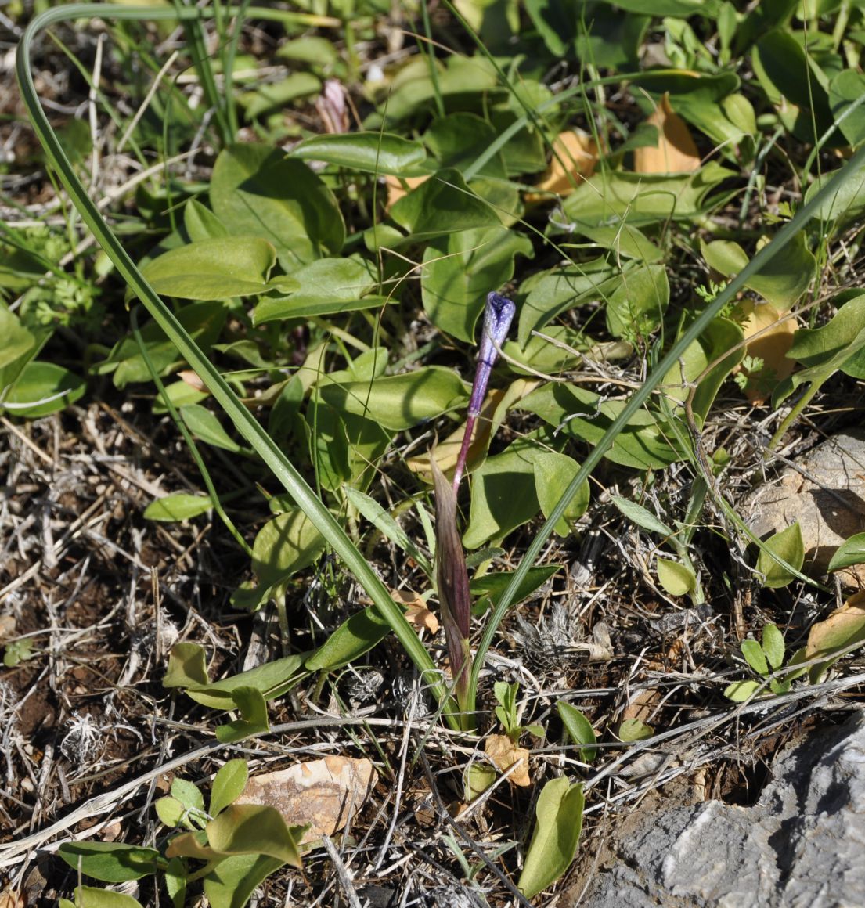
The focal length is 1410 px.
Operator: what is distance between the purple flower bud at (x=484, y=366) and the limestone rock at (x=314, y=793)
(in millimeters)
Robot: About 154mm
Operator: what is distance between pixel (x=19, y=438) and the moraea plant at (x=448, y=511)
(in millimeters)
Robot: About 234mm
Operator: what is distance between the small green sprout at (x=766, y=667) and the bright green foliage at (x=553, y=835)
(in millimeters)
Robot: About 83mm
